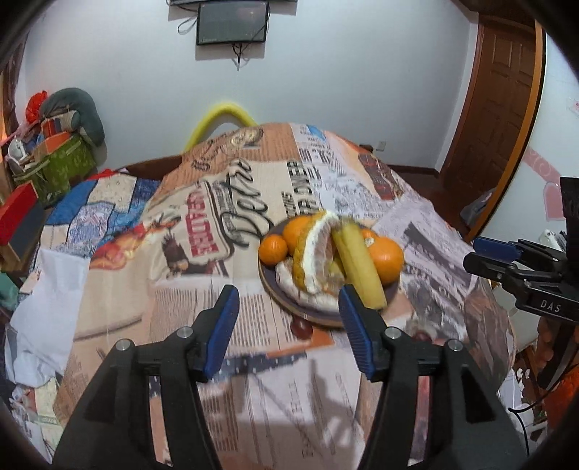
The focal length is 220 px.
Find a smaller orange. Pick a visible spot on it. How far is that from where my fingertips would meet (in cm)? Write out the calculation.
Where the fingertips would meet: at (290, 291), depth: about 13.1 cm
Smaller orange: at (272, 252), depth: about 26.7 cm
Ahead = object depth - fingertip depth = 26.7 - 13.1 = 13.6 cm
Right of the fingertips: about -2.2 cm
Down from the fingertips: about -1.2 cm
Straight-line distance = sqrt(ahead^2 + right^2 + down^2) = sqrt(13.6^2 + (-2.2)^2 + (-1.2)^2) = 13.8 cm
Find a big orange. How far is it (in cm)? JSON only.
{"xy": [387, 255], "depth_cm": 25.5}
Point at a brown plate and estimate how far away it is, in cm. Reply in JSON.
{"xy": [322, 317], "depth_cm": 23.0}
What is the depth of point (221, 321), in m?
0.085
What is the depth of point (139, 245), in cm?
28.8
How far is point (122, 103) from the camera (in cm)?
92.8
